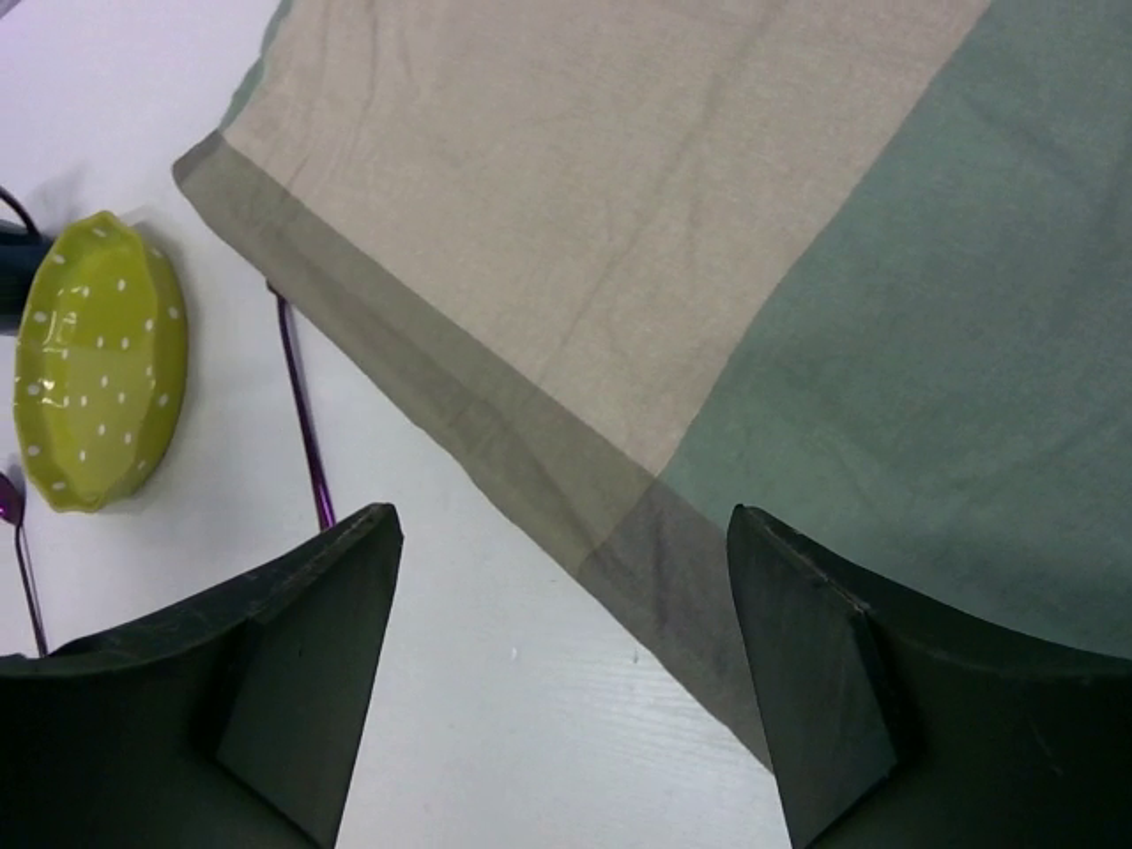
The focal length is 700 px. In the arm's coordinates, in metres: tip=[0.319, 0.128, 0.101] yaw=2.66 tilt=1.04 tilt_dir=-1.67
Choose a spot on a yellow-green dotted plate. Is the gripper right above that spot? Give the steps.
Yellow-green dotted plate: at (103, 336)
Spot straight below the gripper: (719, 503)
Gap right in the picture ≈ -0.419 m
Gap up in the picture ≈ 0.102 m
Picture right, in the arm's axes = (cos(yaw), sin(yaw)) = (cos(2.66), sin(2.66)) = (-0.886, 0.463)
Picture up, in the arm's axes = (-sin(yaw), cos(yaw)) = (-0.463, -0.886)
Move = gap right × picture right + gap up × picture up = -0.419 × (-0.886, 0.463) + 0.102 × (-0.463, -0.886) = (0.324, -0.284) m
New position = tip + move = (0.319, 0.128) + (0.324, -0.284) = (0.643, -0.156) m
Distance to move = √(0.324² + (-0.284)²) = 0.431 m
Lined up (within 0.02 m)? 0.431 ≥ 0.02, so no
